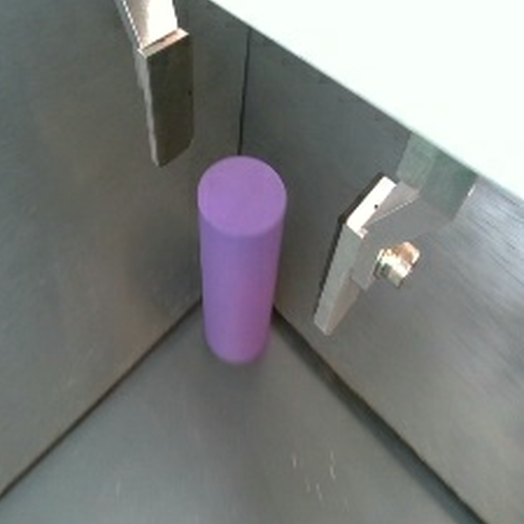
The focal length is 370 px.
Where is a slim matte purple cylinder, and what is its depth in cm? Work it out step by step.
Location: (241, 199)
Opposite edges: (201, 259), (278, 259)
Apparent size = 278 - 201 = 77 px
Physical size ≈ 4.5 cm
Depth = focal length * physical size / apparent size = 370 * 4.5 / 77 = 21.6 cm
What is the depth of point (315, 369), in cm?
26.6
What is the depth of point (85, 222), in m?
0.24
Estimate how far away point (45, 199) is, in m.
0.23
